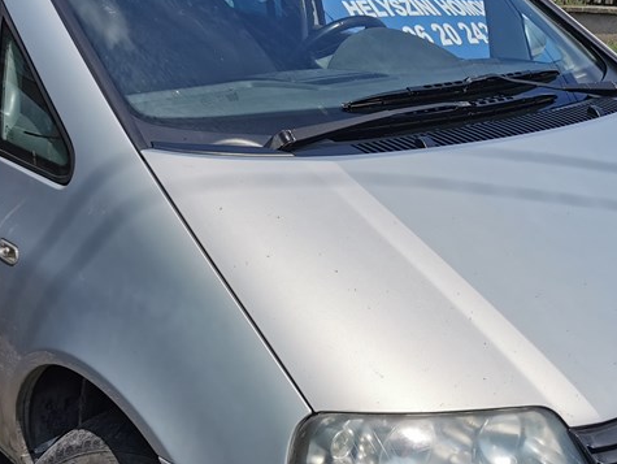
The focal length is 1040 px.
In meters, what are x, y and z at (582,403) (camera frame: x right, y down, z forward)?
(0.48, 0.30, 1.81)

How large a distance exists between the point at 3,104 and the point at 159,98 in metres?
0.41

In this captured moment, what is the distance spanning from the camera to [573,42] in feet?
10.5

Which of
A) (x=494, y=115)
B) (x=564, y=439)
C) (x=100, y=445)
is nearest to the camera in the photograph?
(x=564, y=439)

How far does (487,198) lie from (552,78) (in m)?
0.86

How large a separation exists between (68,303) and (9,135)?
484 mm

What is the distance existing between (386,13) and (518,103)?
2.03ft

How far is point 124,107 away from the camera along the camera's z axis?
87.4 inches

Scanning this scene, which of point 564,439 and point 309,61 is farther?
point 309,61

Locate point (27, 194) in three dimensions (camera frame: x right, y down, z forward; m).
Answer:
(-0.62, -0.08, 2.33)

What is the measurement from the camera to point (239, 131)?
226cm

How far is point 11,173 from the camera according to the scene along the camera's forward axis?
2390 millimetres

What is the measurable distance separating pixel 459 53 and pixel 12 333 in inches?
55.9

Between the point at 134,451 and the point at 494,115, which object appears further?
the point at 494,115

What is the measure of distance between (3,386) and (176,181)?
0.78 metres

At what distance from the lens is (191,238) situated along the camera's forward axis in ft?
6.51

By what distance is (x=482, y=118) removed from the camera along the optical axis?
2.55m

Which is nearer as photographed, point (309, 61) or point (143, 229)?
point (143, 229)

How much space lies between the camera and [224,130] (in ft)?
7.40

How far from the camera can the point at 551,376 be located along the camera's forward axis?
183cm

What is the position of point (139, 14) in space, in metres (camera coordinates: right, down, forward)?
(-0.39, -0.51, 2.46)

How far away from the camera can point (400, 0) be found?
3.18 metres

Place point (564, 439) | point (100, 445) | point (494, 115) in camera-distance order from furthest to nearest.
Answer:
point (494, 115) → point (100, 445) → point (564, 439)
